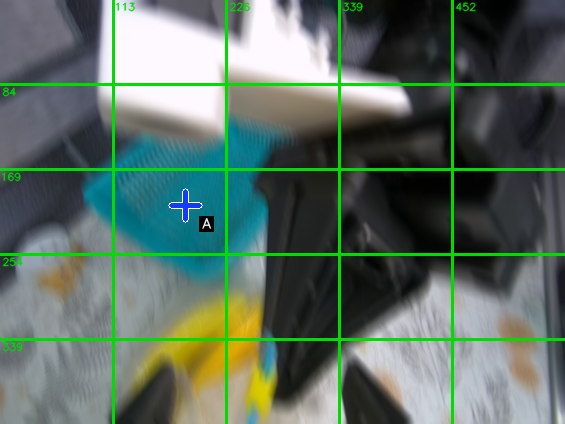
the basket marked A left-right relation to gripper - Left.
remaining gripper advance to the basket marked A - 37.7 cm.
